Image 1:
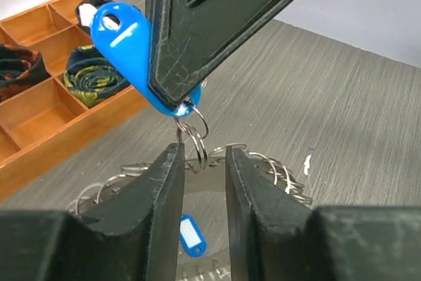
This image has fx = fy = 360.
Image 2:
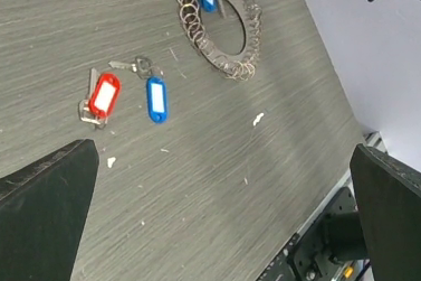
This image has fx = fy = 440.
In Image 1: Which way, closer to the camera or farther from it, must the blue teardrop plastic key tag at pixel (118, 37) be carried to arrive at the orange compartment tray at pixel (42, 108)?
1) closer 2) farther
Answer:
2)
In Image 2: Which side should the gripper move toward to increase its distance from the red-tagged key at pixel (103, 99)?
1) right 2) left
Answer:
1)
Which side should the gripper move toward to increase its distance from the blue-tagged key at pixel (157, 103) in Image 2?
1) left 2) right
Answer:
2)
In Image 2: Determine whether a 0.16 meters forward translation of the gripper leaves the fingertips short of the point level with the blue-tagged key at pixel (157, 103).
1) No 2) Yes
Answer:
2)
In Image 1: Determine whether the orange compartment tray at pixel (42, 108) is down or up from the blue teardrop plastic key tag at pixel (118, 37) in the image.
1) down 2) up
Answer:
1)
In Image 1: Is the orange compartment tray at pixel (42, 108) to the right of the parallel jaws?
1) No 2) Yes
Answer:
1)
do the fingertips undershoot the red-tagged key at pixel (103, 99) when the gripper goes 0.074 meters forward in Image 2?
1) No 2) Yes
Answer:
2)
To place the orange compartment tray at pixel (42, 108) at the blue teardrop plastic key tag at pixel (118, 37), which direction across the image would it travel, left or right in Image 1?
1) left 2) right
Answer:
2)
